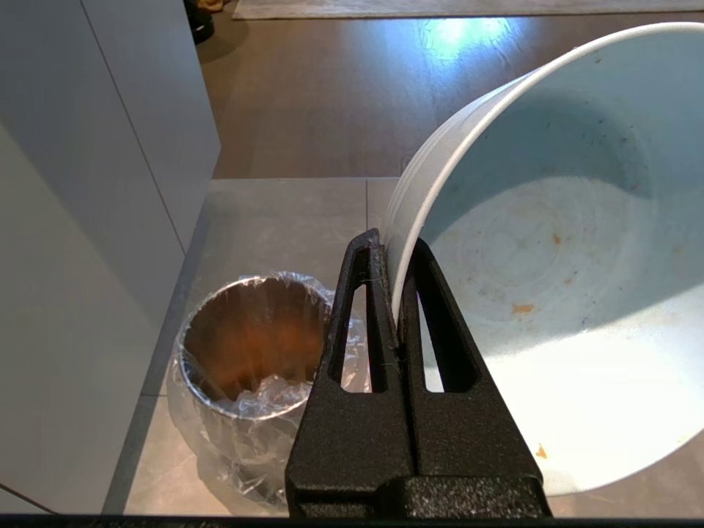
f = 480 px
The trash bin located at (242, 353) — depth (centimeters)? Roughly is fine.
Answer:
62 centimeters
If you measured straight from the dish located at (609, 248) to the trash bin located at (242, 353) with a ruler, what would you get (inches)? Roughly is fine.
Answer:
20 inches
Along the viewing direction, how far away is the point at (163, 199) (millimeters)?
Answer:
741 millimeters
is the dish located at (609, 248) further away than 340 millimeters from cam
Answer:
no
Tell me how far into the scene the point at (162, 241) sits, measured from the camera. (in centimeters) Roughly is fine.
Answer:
74 centimeters
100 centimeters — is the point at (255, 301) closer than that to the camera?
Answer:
yes
